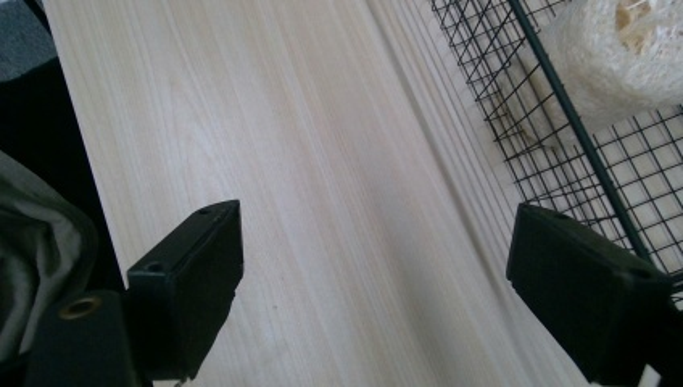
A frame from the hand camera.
Under 100 mm from the camera, the spot at pixel (437, 136)?
Answer:
No.
How far does the spot at pixel (118, 126) lie from the point of view of this shot?
Answer:
About 230 mm.
Point to the roll.
Answer:
(612, 65)
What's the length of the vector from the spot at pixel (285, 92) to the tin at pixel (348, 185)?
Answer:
I can't see the tin here.
